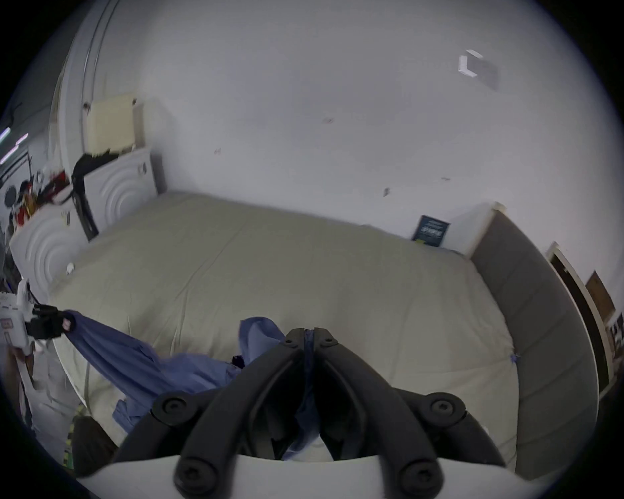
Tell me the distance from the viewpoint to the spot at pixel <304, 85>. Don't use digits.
six hundred sixty-four millimetres

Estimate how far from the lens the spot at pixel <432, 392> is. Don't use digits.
three hundred eleven millimetres

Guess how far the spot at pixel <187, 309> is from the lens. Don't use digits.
four hundred thirty-eight millimetres

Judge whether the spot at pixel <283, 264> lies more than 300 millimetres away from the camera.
yes

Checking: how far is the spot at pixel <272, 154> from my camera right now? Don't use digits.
nine hundred five millimetres

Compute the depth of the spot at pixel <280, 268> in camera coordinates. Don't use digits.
six hundred eighteen millimetres

